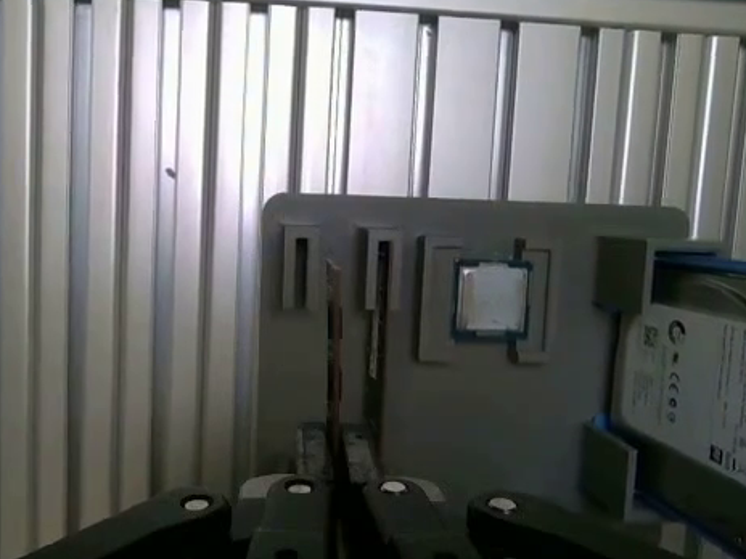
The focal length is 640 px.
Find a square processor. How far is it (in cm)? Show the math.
Location: (489, 310)
Opposite edges: (490, 337), (493, 260)
Size in the image = √((493 − 490)² + (337 − 260)²) = 77 px
True size ≈ 3.6 cm
Depth = focal length × true size ÷ size in the image = 640 × 3.6 ÷ 77 = 29.9 cm
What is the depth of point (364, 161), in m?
0.298
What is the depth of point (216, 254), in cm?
29.8
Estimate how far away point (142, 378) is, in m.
0.301
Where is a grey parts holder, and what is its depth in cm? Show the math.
Location: (483, 415)
Opposite edges: (464, 488), (476, 200)
Size in the image = √((476 − 464)² + (488 − 200)²) = 288 px
True size ≈ 13.8 cm
Depth = focal length × true size ÷ size in the image = 640 × 13.8 ÷ 288 = 30.7 cm
